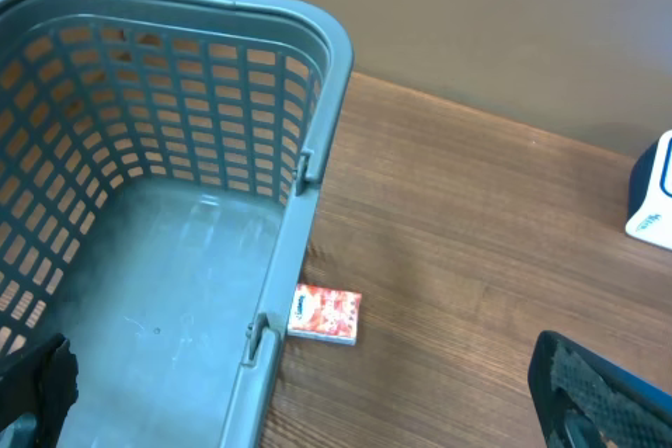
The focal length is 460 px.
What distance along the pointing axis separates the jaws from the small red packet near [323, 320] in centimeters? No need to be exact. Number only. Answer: 30
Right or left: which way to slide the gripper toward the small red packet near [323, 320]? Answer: right
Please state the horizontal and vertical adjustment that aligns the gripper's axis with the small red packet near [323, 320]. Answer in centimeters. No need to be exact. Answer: 2 to the right, 25 down
